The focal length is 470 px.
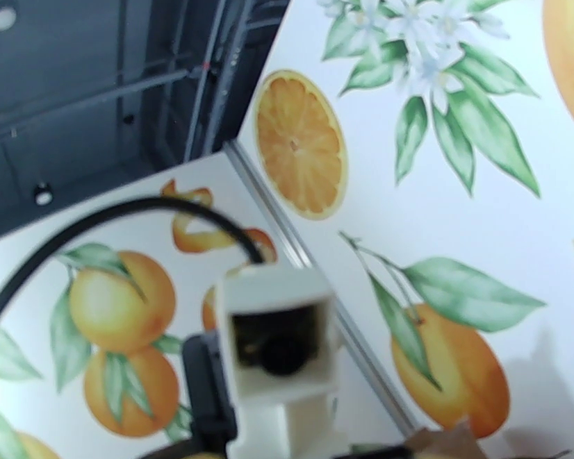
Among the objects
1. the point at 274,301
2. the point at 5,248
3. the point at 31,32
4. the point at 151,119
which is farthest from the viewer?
the point at 151,119

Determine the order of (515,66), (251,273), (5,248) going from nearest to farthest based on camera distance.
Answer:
(251,273) < (515,66) < (5,248)

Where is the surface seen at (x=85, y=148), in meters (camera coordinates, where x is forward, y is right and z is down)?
(3.972, -1.893, -0.773)

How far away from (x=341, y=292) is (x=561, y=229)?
0.524 meters

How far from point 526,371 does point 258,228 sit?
62.8cm

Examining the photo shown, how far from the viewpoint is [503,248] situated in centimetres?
55.5

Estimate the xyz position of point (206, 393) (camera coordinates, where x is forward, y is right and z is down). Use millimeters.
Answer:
(244, -46, 90)

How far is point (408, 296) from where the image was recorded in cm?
75.7

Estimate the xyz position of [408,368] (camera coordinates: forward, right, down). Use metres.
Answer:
(0.827, 0.227, 0.261)

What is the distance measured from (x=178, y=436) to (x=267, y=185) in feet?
1.846

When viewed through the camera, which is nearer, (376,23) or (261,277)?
(261,277)

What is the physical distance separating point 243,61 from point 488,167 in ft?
9.867

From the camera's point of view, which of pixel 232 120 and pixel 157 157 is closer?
pixel 232 120

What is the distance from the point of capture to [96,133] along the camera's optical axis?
3.928 metres

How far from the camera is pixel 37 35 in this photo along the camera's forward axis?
2663 millimetres

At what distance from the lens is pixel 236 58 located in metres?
3.008

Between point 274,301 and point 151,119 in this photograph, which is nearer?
point 274,301

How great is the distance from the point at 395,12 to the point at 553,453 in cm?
69.7

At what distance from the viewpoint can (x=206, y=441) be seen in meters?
0.243

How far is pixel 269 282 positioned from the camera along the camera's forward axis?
15.7cm

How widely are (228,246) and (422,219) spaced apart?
1.462ft

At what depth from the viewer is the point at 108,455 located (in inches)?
27.94

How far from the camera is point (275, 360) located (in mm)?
149
